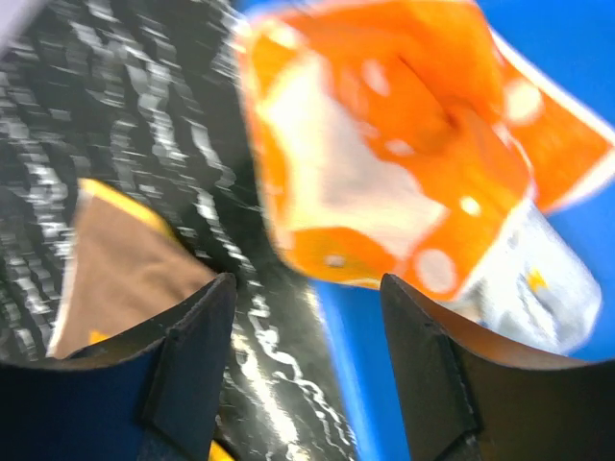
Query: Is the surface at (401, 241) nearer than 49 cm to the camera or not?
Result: yep
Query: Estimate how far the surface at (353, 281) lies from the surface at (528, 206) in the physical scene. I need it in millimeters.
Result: roughly 148 mm
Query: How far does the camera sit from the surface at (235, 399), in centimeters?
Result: roughly 43.0 cm
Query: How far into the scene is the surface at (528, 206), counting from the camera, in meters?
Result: roughly 0.276 m
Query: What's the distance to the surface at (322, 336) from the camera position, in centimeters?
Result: roughly 38.7 cm
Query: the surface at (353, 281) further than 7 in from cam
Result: yep
